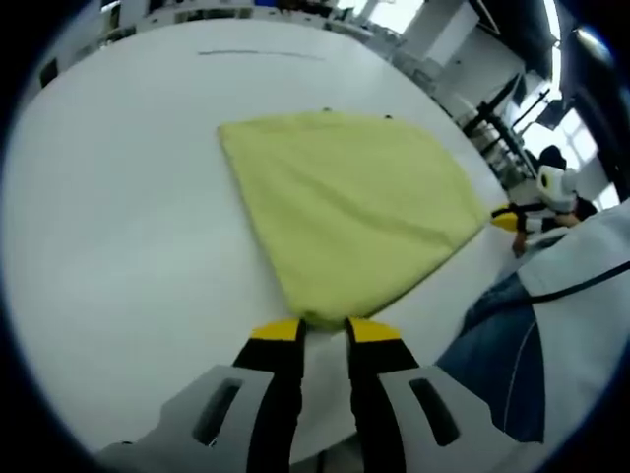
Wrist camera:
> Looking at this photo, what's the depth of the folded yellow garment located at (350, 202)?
7.2 inches
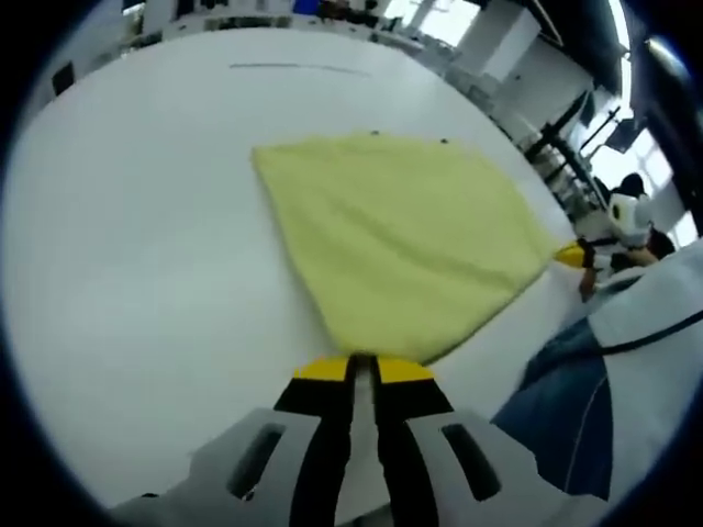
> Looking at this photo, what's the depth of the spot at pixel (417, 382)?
3.3 inches
